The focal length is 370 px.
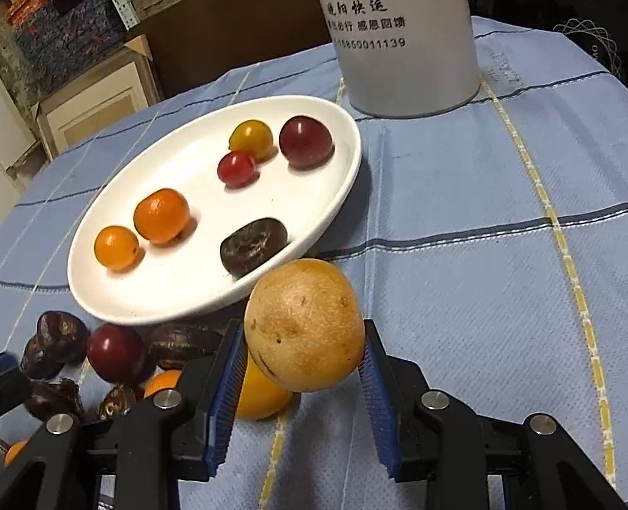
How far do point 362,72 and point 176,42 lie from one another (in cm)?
98.5

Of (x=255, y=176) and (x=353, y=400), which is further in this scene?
(x=255, y=176)

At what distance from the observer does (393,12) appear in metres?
0.239

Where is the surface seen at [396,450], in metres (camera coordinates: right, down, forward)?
(0.017, 0.041, 0.068)

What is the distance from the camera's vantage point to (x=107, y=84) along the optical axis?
3.440 ft

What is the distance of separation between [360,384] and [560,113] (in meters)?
0.268

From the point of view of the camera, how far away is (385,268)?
0.208 metres

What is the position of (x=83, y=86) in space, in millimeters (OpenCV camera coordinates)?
(-851, -614, 1063)

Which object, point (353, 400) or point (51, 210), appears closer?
point (353, 400)

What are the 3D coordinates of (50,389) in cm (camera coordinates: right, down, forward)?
(-15.0, 8.0, 16.3)

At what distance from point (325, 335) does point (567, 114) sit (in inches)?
11.19

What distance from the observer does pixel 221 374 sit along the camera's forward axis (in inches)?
3.61

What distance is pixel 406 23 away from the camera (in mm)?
244

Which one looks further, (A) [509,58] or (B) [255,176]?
(A) [509,58]

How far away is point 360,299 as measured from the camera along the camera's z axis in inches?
7.87

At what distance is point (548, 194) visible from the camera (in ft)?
0.663

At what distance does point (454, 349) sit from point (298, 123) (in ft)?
0.631

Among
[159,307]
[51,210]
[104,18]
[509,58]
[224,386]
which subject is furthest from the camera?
[104,18]

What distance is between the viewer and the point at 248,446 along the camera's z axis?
16.1 cm

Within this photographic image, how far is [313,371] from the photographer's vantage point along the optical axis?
102mm

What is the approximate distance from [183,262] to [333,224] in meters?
0.111

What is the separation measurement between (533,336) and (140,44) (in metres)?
1.268

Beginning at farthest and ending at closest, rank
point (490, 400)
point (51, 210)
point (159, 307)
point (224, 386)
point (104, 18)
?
point (104, 18)
point (51, 210)
point (159, 307)
point (490, 400)
point (224, 386)
